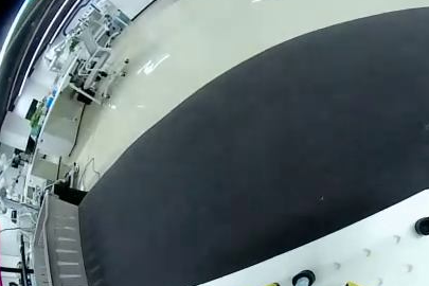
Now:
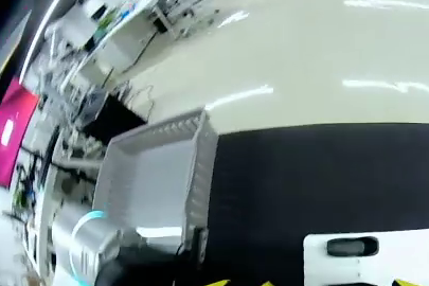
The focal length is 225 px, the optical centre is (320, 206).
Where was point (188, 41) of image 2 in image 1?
[111, 101]
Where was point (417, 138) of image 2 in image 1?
[234, 87]
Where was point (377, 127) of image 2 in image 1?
[178, 109]
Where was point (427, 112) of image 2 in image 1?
hidden
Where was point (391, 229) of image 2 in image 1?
[214, 273]
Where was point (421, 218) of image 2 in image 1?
[259, 235]
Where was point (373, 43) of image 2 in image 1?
[277, 22]
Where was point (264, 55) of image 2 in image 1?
[176, 83]
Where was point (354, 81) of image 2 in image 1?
hidden
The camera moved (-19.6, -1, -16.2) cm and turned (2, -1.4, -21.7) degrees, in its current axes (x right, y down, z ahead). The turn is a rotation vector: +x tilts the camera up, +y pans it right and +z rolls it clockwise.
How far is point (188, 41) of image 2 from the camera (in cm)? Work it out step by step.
Match in image 1: (111, 101)
Lens distortion: too large to triangulate
Estimated depth ~ 178.7 cm
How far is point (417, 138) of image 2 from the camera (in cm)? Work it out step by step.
Match in image 1: (234, 87)
Lens distortion: too large to triangulate
Estimated depth ~ 34.6 cm
